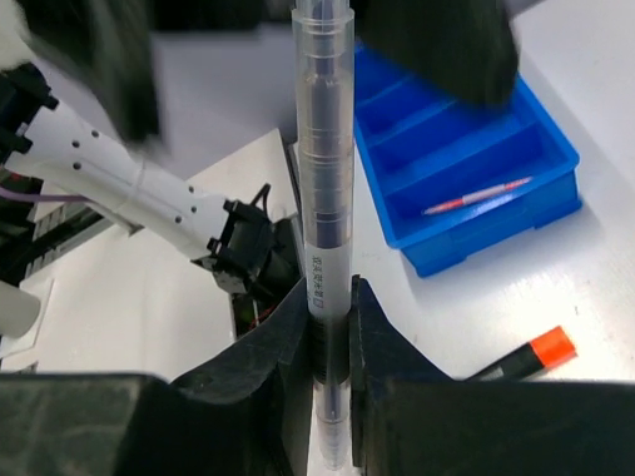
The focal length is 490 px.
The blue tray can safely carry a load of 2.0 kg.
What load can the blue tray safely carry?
2.0 kg
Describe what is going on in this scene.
A dark gripper holds a clear pen above a white tabletop. A blue compartment tray with a red and white stick-like item in it sits nearby, along with a black item with an orange end. A white robot arm with black joints is on the left.
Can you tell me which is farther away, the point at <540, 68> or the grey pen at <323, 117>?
point at <540, 68>
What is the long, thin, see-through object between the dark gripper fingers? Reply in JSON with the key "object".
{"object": "pen"}
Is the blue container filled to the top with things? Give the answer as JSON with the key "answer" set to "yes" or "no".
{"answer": "no"}
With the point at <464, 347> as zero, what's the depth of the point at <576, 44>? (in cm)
11
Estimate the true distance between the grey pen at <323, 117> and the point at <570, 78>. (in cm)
62
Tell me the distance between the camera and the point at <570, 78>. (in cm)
58
